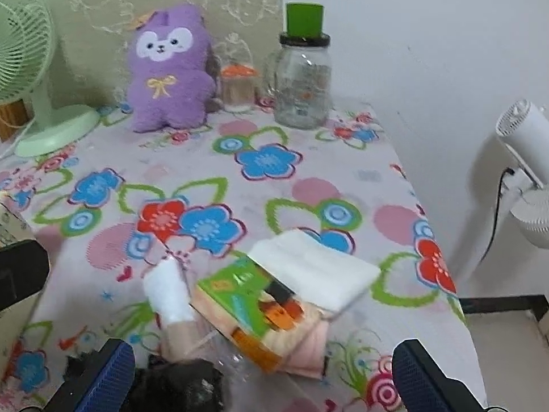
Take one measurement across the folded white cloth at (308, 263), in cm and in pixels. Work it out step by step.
True span ≈ 8.5 cm
Edges: (270, 238), (359, 296)
Span in pixels = √((359 - 270)² + (296 - 238)²) = 106 px
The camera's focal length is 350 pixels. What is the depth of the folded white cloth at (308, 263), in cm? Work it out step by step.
Distance = focal length · true span / span in pixels = 350 · 8.5 / 106 = 28.1 cm
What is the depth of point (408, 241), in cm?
32.7
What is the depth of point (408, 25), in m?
0.487
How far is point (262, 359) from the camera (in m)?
0.205
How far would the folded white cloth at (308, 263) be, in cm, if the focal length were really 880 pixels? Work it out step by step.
Distance = focal length · true span / span in pixels = 880 · 8.5 / 106 = 70.6 cm
